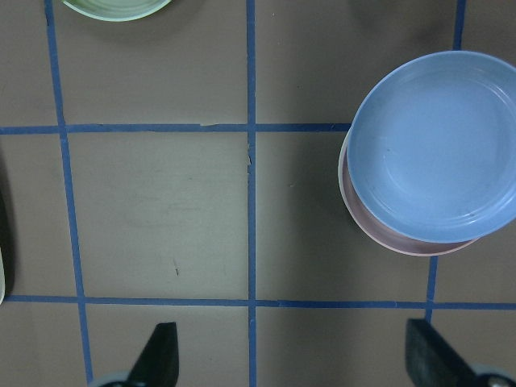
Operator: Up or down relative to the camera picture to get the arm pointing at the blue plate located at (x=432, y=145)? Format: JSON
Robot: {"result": "up"}
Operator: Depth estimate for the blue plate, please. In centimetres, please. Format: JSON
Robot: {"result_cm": 42.0}
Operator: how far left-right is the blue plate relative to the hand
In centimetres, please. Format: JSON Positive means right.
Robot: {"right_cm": 18.2}
